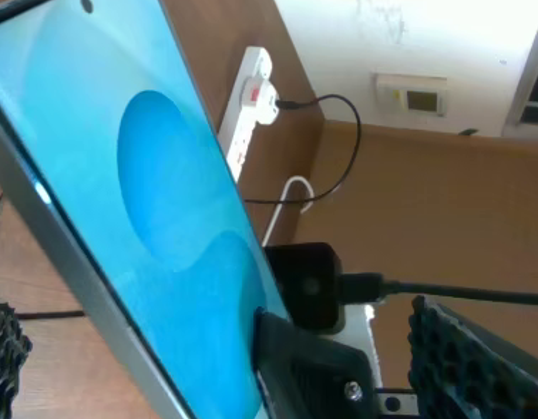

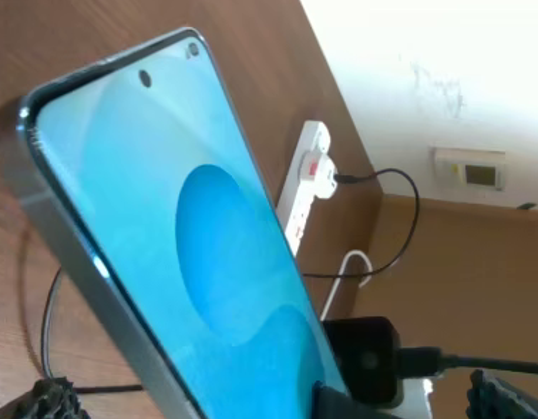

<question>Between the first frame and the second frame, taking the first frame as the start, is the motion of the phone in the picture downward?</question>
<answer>Yes.</answer>
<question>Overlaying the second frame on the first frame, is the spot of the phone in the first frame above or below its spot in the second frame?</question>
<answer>Above.</answer>
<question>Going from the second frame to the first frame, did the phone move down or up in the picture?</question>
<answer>Up.</answer>
